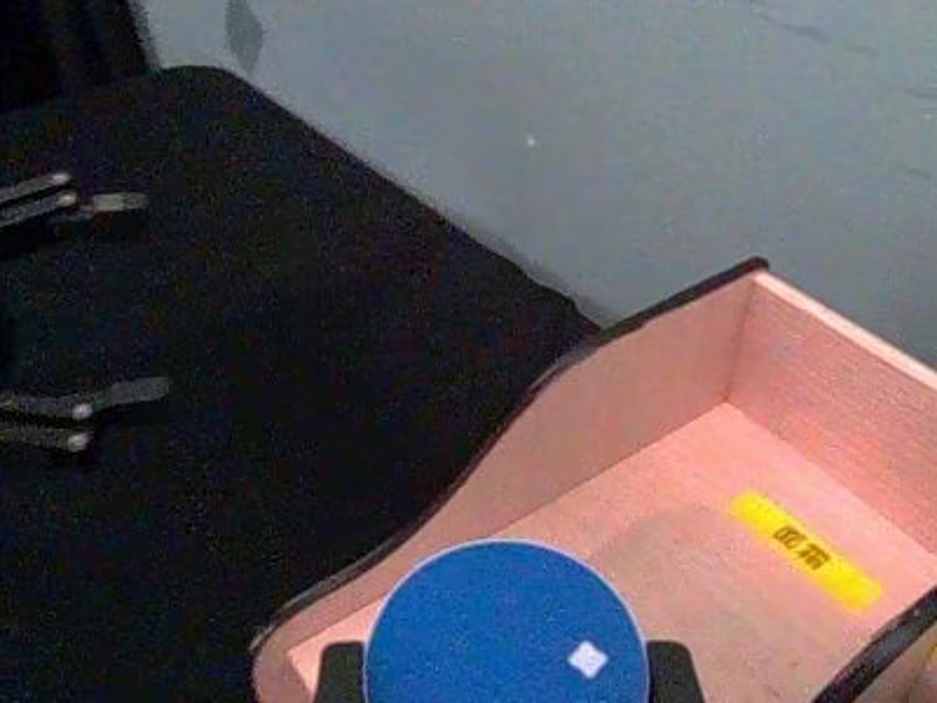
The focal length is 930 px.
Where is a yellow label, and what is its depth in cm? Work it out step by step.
Location: (814, 558)
Edges: (739, 497), (870, 602)
Size in the image = √((870 - 739)² + (602 - 497)²) = 168 px
Actual size ≈ 4.8 cm
Depth = focal length · actual size / size in the image = 930 · 4.8 / 168 = 26.6 cm
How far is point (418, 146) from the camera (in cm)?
58.2
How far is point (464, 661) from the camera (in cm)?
15.2
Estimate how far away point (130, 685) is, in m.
0.339
